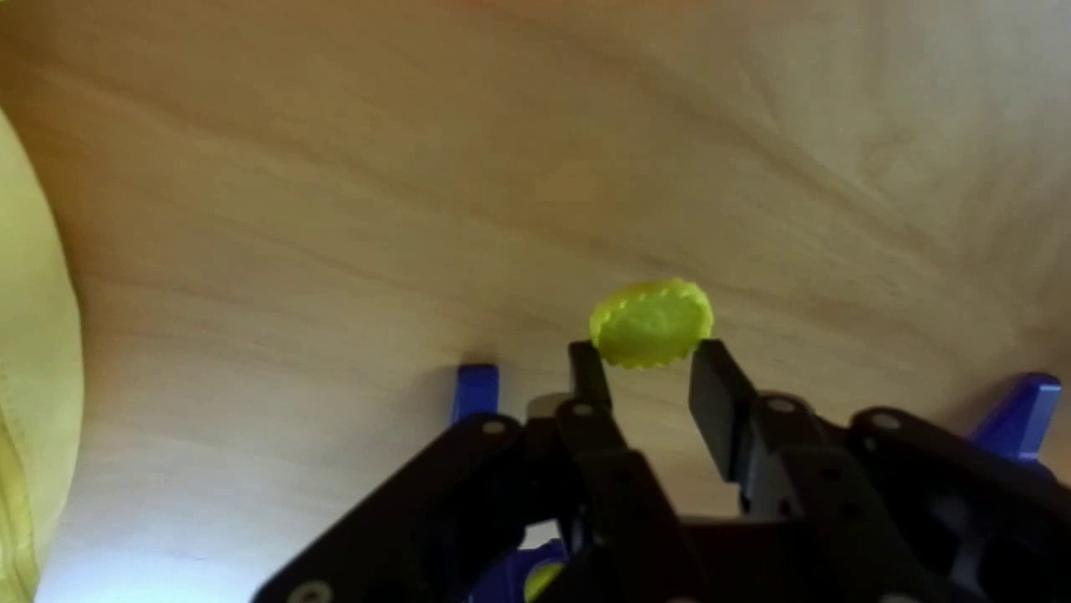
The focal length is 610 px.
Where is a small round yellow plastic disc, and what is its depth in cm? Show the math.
Location: (653, 321)
Opposite edges: (591, 333), (712, 315)
Apparent size = sqrt((712 - 591)^2 + (333 - 315)^2) = 122 px
Real size ≈ 3.2 cm
Depth = focal length * real size / apparent size = 610 * 3.2 / 122 = 16.0 cm
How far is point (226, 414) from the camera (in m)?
0.217
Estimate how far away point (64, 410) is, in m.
0.185
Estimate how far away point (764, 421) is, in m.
0.122
